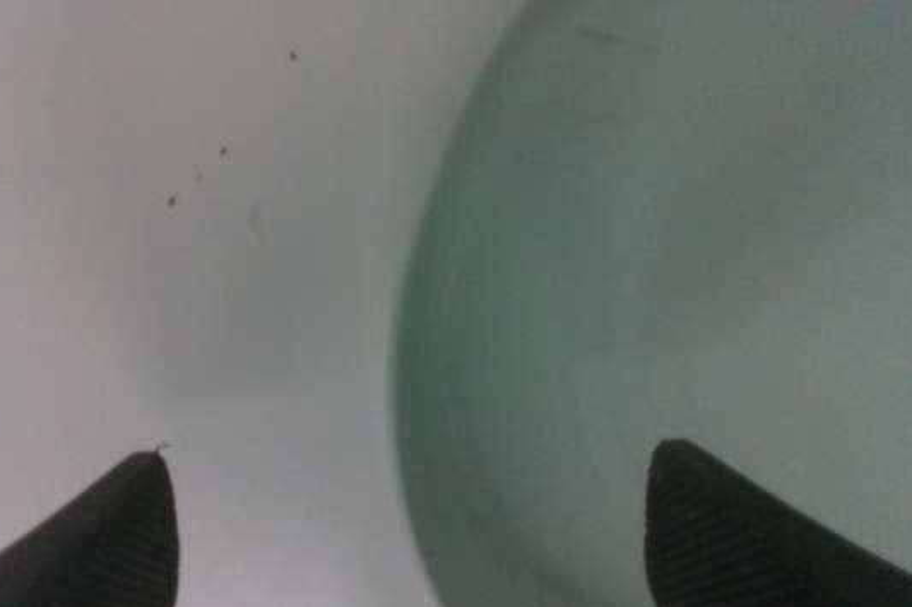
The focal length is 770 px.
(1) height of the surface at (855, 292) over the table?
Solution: 0 millimetres
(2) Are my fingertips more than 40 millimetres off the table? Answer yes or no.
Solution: No
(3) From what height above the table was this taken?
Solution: 130 millimetres
